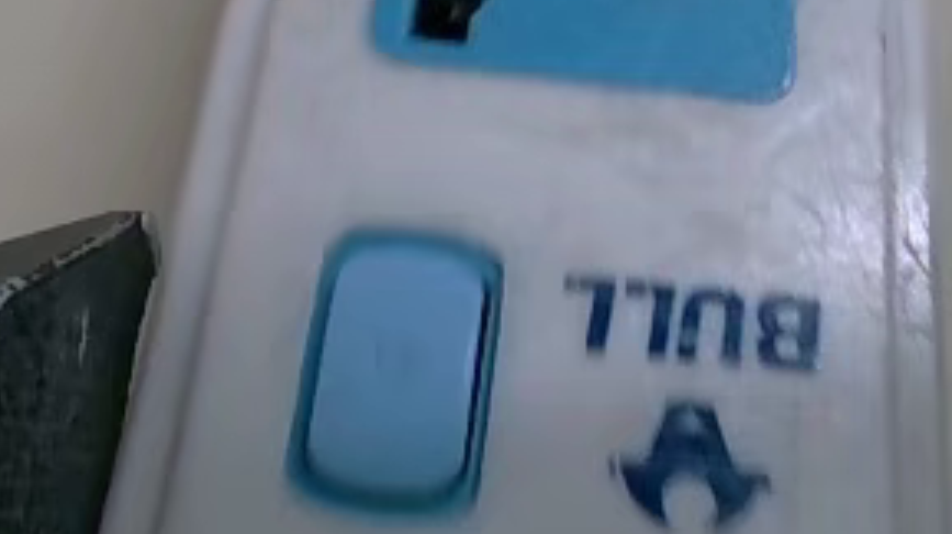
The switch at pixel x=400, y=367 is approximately 1.2 centimetres in width.
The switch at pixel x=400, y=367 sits 8.5 centimetres from the camera.
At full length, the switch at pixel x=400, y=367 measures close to 1.8 centimetres.
